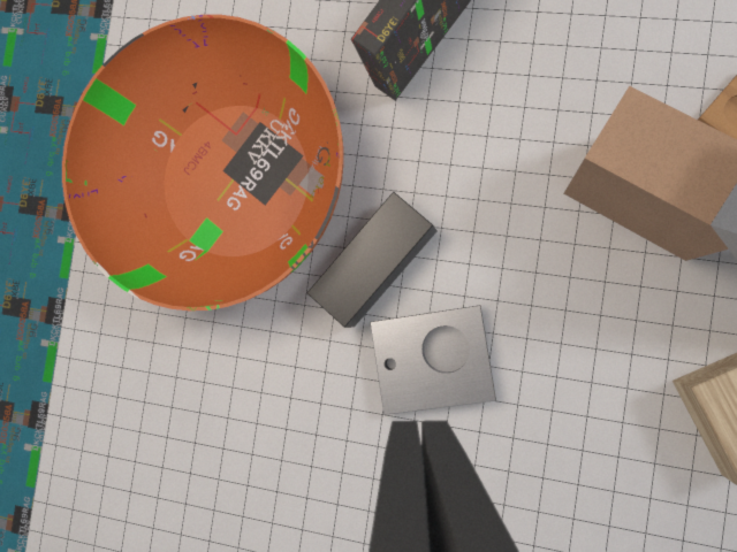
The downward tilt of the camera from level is 79°.
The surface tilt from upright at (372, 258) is 90°.
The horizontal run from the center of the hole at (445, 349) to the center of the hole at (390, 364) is 3.9 cm.
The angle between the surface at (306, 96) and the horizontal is 56°.
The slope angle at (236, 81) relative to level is 49°.
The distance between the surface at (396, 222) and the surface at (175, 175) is 18.0 cm.
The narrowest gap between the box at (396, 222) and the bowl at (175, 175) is 1.8 cm.
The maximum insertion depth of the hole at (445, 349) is 1.3 cm.
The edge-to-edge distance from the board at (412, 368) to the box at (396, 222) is 0.8 cm.
